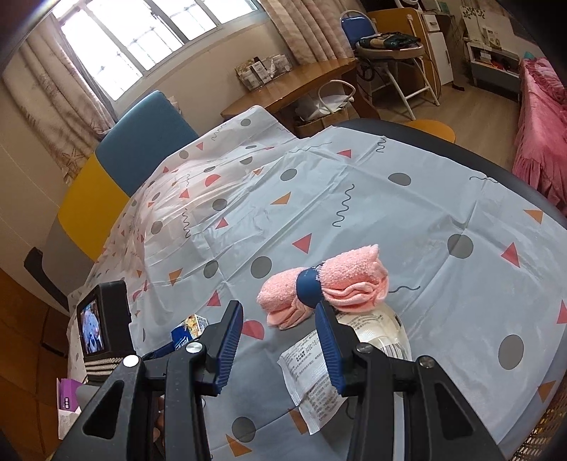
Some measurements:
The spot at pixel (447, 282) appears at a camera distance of 157 mm.
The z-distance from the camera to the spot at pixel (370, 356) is 69 mm.
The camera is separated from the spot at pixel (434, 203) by 202 mm.
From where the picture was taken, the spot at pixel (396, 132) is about 296 mm away.
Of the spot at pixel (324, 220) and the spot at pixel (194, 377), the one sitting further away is the spot at pixel (324, 220).
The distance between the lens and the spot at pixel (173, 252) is 369 mm.
